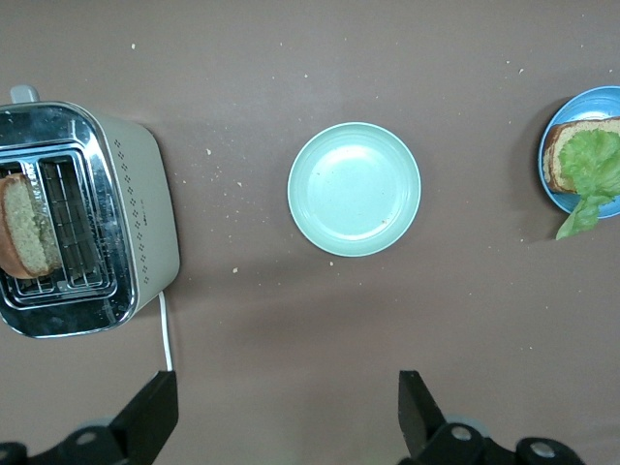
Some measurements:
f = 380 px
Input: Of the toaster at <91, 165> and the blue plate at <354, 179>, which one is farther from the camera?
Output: the blue plate
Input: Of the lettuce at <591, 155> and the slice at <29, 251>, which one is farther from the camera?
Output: the lettuce
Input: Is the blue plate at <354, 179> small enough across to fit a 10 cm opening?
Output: no
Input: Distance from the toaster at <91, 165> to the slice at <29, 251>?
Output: 4.1 in
